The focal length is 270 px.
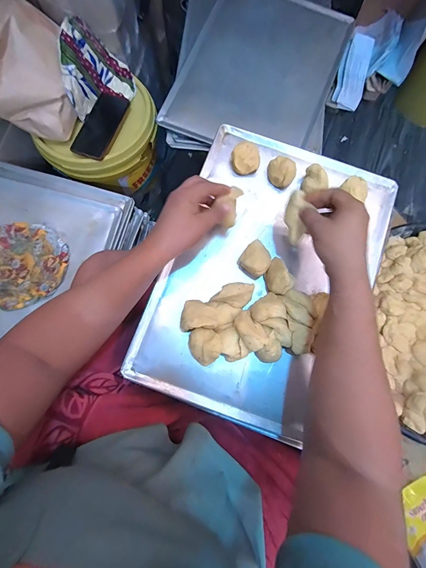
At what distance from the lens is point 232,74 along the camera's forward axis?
1.964 feet

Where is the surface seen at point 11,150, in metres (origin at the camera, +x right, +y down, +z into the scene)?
(-0.492, -0.326, 0.651)

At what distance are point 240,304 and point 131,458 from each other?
0.804ft

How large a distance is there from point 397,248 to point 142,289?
69.5cm

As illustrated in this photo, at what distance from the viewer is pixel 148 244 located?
34.0cm

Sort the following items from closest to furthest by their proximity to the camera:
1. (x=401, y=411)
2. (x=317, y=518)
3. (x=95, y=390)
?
(x=317, y=518), (x=95, y=390), (x=401, y=411)

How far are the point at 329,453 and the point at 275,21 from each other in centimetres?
86.4

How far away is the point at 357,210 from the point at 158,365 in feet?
1.100

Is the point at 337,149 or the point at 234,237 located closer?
the point at 234,237

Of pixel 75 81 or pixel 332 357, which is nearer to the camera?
pixel 332 357

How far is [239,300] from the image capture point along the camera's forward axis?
15.33 inches

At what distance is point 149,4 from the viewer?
2.042 ft

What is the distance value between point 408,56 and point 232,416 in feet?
3.799

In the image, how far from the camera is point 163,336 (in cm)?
40.1

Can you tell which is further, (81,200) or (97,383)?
(81,200)

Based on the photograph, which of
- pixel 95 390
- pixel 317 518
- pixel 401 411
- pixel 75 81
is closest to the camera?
pixel 317 518

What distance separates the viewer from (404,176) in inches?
36.81

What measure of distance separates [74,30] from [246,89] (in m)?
0.361

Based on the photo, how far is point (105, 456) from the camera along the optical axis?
33.4 centimetres

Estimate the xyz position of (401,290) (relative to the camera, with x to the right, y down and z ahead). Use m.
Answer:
(0.476, 0.017, 0.670)

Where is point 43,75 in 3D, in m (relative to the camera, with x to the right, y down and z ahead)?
(-0.330, -0.408, 0.519)

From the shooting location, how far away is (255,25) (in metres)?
0.619

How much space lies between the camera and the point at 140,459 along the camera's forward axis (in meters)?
0.334
